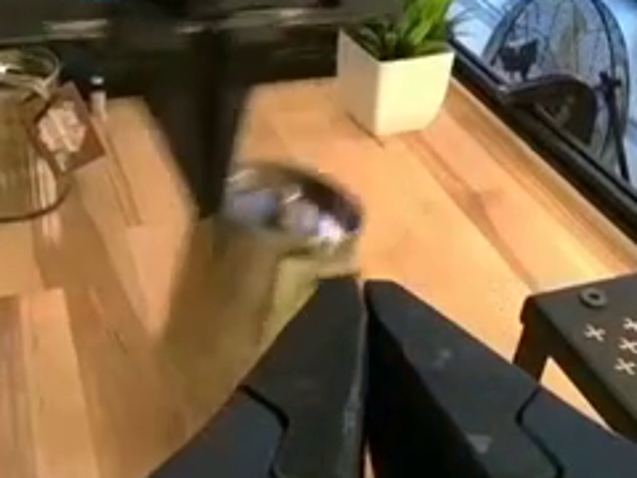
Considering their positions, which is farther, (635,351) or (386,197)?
(386,197)

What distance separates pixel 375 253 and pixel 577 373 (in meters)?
0.27

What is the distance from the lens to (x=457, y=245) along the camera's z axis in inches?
22.21

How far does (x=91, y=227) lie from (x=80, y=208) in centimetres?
2.3

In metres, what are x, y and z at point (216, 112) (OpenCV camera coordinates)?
(-0.042, -0.053, 0.352)

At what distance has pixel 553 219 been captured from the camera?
598mm

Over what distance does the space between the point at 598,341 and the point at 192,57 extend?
184 mm

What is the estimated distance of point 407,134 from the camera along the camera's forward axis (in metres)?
0.68

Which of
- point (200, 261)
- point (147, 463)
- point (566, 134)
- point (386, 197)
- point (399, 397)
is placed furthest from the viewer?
point (566, 134)

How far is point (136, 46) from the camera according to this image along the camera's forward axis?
33.4cm

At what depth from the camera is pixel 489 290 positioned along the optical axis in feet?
1.74

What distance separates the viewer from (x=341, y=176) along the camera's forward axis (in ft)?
2.04

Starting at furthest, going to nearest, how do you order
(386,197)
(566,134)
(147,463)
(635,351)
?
1. (566,134)
2. (386,197)
3. (147,463)
4. (635,351)

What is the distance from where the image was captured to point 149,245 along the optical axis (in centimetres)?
53.9

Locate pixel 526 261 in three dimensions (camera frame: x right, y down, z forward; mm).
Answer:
(133, 13, 557)

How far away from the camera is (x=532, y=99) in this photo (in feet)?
2.28

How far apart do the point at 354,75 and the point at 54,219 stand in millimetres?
255

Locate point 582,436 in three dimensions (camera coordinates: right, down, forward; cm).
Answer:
(2.0, 1.5, 6.8)

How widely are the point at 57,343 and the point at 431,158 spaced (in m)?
0.32

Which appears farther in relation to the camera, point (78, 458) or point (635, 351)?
point (78, 458)

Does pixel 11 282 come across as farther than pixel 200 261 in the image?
Yes

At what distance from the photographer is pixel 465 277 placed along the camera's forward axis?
1.770 ft

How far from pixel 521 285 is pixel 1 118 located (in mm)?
333
